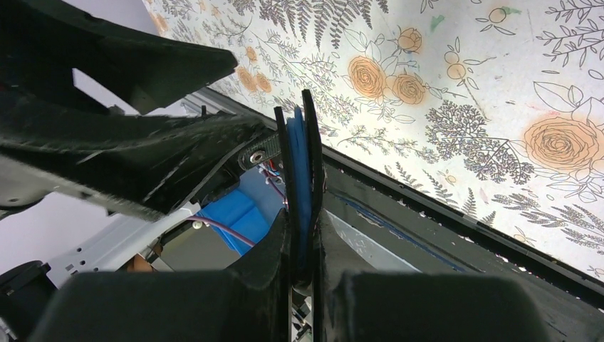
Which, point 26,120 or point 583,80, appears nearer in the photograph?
point 26,120

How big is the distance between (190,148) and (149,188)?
0.099ft

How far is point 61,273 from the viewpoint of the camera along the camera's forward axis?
0.392m

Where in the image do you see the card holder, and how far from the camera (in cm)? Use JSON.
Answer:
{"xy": [298, 149], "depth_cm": 12.4}

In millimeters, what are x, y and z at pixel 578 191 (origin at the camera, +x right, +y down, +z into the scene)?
(179, 11, 199)

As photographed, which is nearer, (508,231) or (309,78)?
(508,231)

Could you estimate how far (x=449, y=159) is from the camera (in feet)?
0.855

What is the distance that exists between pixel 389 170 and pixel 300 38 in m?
0.162

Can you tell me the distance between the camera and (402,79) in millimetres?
242

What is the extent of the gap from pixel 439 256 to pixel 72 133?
36.6cm

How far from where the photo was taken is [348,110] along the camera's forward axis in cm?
31.4

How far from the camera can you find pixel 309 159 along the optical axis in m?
0.123

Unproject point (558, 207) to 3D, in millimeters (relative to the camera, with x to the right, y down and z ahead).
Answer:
(180, 23, 216)

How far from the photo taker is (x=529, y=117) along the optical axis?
0.627 feet

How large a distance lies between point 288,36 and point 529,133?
0.225 meters

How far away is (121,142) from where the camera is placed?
127 mm

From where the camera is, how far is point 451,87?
216mm

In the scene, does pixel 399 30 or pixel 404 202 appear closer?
pixel 399 30
